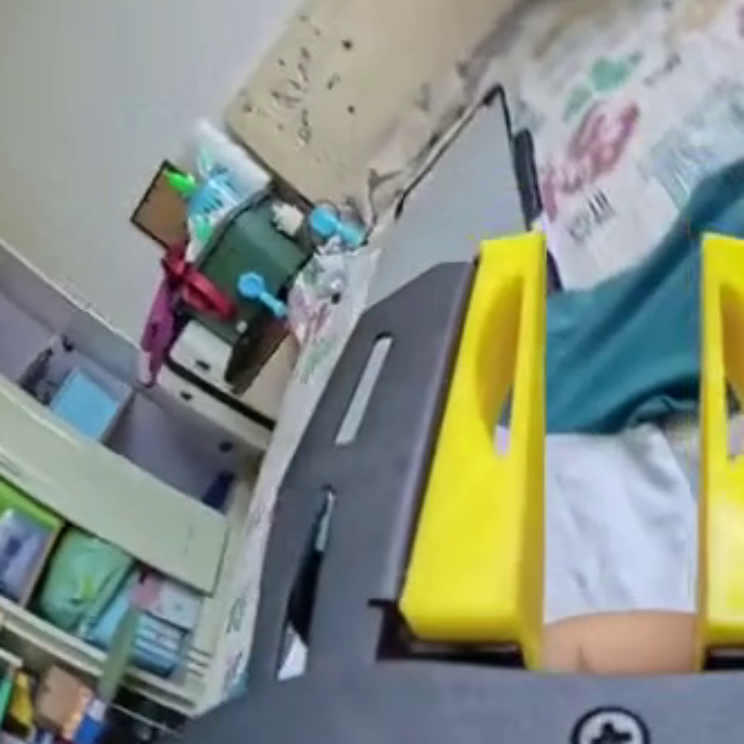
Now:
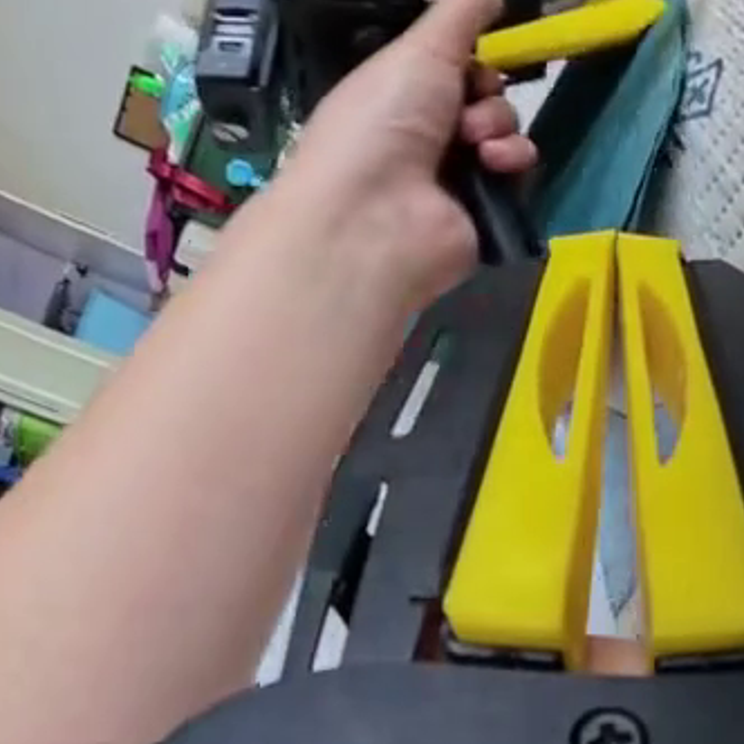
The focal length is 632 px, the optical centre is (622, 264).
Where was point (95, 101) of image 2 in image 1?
[118, 186]
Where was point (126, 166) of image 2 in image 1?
[137, 256]
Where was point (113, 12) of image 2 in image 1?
[149, 110]
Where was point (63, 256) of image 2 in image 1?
[53, 327]
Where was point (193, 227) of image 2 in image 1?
[194, 328]
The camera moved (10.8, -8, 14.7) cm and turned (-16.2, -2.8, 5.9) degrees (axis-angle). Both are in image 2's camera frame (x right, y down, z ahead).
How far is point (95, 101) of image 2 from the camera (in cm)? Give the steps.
Same point in image 1: (118, 186)
Lens distortion: too large to triangulate
Estimated depth: about 251.2 cm
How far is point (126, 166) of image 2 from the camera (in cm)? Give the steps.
Same point in image 1: (137, 256)
Lens distortion: too large to triangulate
Estimated depth: about 278.2 cm
